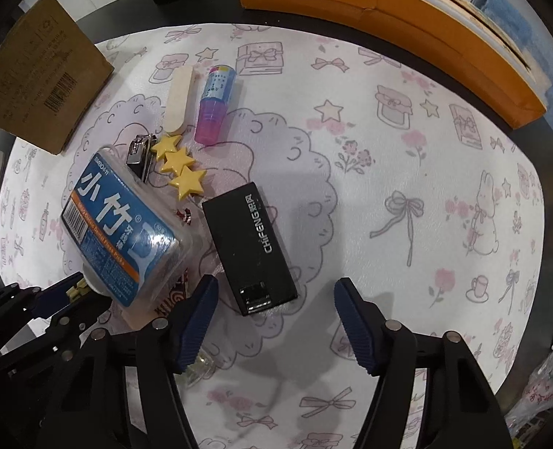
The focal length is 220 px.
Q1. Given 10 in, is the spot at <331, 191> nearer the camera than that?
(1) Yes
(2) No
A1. 1

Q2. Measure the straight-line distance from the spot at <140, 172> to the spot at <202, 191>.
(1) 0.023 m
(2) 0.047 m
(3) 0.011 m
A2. 2

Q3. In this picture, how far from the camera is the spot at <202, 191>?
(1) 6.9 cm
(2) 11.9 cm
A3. 2

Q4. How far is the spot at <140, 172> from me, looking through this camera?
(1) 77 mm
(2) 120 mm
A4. 2

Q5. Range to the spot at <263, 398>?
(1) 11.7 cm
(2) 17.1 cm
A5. 1

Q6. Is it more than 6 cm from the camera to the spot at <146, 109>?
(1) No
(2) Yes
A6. 2

